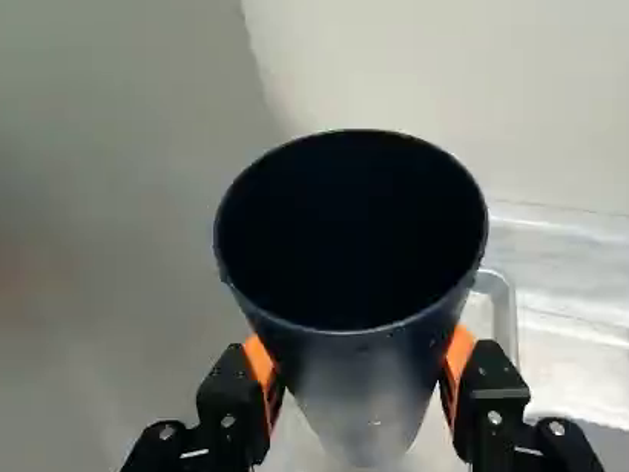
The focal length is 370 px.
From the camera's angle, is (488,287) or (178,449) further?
(488,287)

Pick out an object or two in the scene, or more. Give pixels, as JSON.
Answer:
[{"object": "dark cup", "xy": [373, 354]}]

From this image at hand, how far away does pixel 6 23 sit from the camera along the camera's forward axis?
0.146 metres

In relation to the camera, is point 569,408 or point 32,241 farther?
point 569,408

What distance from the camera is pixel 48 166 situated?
0.544 ft

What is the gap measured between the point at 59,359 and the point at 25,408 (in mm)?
23

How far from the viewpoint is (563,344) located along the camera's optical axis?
0.324 metres

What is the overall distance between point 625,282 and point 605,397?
0.113 m

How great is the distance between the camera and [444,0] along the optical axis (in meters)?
0.272

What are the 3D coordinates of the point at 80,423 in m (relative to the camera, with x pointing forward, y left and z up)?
(0.194, 0.118, -0.096)

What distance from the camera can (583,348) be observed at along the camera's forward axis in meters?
0.317

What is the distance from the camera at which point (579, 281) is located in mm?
336

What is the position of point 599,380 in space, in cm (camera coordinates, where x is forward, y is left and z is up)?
(29.2, -25.5, -13.0)

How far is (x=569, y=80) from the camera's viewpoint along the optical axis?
266mm

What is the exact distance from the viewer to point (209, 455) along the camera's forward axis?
0.373ft

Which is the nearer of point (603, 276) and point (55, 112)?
point (55, 112)

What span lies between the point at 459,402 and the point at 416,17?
282 mm

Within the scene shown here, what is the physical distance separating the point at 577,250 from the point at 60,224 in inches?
15.26
